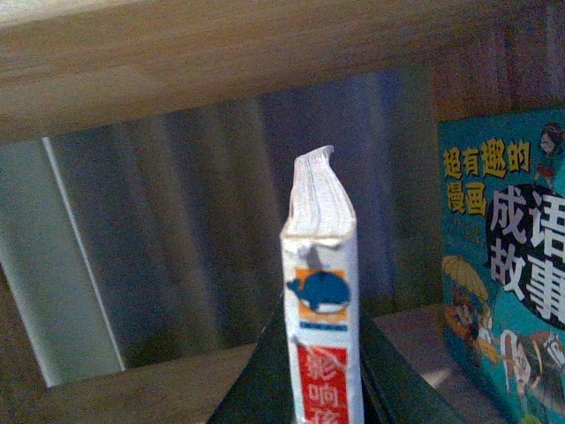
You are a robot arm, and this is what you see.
> How far does the camera sit from the thin white-and-pale-blue paperback at column 322, row 292? Round it.
The camera is 6 cm from the thin white-and-pale-blue paperback at column 322, row 292.
> i need the depth for pixel column 282, row 70
Round it.
Pixel column 282, row 70 sits about 27 cm away.
> Could you work out the distance between pixel column 388, row 176 and the thin white-and-pale-blue paperback at column 322, row 292? Round it.
My estimate is 50 cm.
> Between pixel column 410, row 49 and pixel column 44, row 341, which is further from where the shot was taken?
Pixel column 44, row 341, it's more distant.
